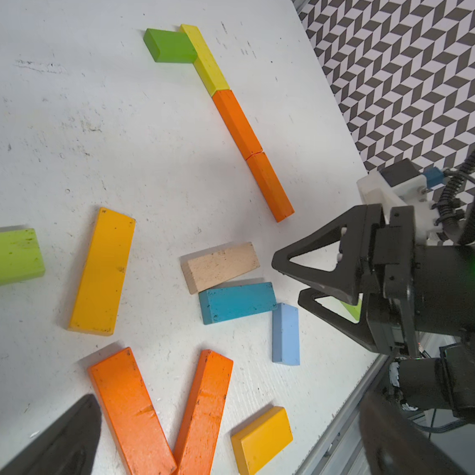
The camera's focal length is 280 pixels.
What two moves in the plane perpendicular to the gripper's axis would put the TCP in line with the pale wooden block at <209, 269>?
Left: 5 millimeters, then down: 60 millimeters.
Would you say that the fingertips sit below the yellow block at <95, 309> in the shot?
Yes.
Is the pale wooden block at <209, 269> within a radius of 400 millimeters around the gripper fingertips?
Yes.
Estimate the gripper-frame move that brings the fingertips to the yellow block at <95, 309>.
Left: 85 millimeters, then down: 44 millimeters, then forward: 95 millimeters.
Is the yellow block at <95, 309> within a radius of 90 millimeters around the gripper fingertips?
No.
